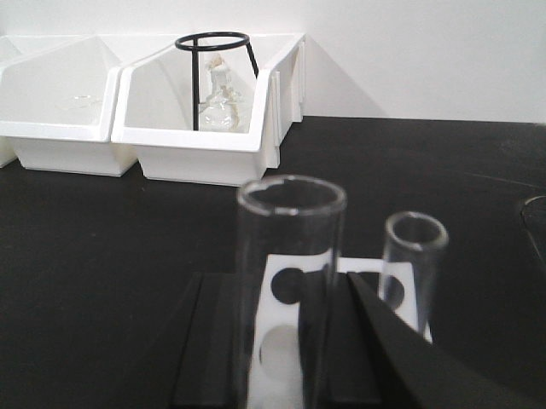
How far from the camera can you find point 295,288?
8.7 cm

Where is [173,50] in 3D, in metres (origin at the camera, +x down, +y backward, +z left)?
(-0.172, -0.517, 0.121)

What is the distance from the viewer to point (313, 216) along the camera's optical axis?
0.081 metres

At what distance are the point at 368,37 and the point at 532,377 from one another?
1.392ft

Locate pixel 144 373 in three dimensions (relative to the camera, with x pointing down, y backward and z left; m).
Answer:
(0.031, -0.072, 0.022)

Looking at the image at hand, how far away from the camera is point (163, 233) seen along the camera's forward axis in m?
0.376

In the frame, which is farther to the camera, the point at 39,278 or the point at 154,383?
the point at 39,278

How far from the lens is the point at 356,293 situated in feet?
0.328

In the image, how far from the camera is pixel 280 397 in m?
0.092

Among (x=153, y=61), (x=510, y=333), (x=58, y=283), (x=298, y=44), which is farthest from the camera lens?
(x=298, y=44)

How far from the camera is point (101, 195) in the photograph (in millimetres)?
440

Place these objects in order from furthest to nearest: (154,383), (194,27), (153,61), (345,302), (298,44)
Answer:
(194,27) → (298,44) → (153,61) → (345,302) → (154,383)

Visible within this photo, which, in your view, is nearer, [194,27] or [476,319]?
[476,319]

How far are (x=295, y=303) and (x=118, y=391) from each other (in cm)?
3.7

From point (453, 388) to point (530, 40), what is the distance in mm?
554

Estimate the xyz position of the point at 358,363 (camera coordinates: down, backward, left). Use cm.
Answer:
(3.3, -8.3, -1.7)

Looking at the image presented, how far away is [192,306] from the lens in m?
0.095

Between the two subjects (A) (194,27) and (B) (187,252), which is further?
(A) (194,27)

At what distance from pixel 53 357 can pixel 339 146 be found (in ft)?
1.201

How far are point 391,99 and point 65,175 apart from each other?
0.418 m

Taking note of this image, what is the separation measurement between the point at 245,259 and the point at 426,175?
395mm

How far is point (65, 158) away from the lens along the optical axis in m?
0.474

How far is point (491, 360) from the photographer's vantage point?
0.252m
